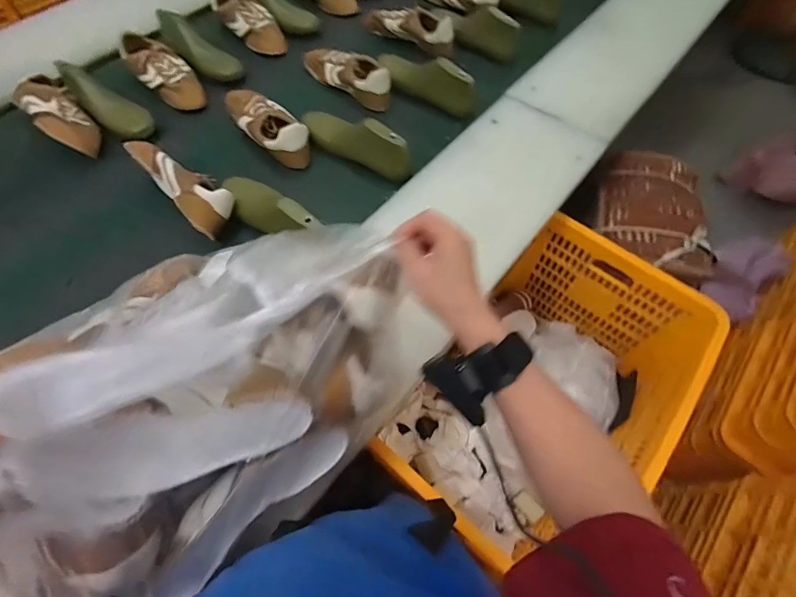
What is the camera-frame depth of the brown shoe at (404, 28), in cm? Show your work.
Edges: (366, 14), (453, 43)
Real span across the line of sight ≈ 23.1 cm
Span in the image = √((453 - 366)² + (43 - 14)²) = 92 px
Focal length ≈ 400 px
Depth = focal length × real span / span in the image = 400 × 23.1 / 92 = 100.4 cm
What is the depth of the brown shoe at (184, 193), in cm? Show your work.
Edges: (123, 145), (229, 219)
Real span across the line of sight ≈ 23.2 cm
Span in the image = √((229 - 123)² + (219 - 145)²) = 129 px
Depth = focal length × real span / span in the image = 400 × 23.2 / 129 = 71.9 cm
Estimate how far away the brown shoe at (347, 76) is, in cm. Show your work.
Edges: (304, 53), (389, 101)
Real span across the line of sight ≈ 22.6 cm
Span in the image = √((389 - 304)² + (101 - 53)²) = 98 px
Depth = focal length × real span / span in the image = 400 × 22.6 / 98 = 92.2 cm
